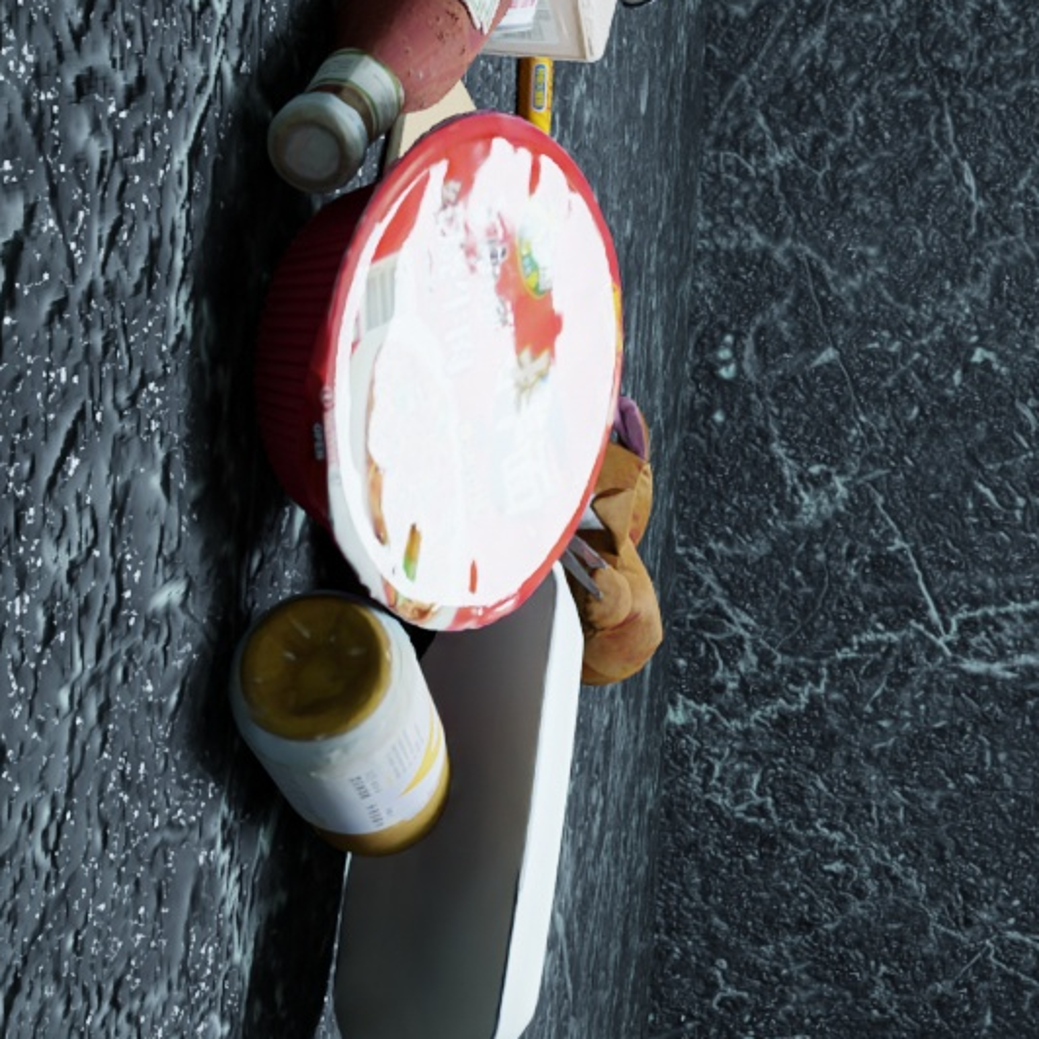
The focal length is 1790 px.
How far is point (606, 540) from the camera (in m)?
1.14
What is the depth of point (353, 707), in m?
0.67
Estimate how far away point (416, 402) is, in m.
0.65
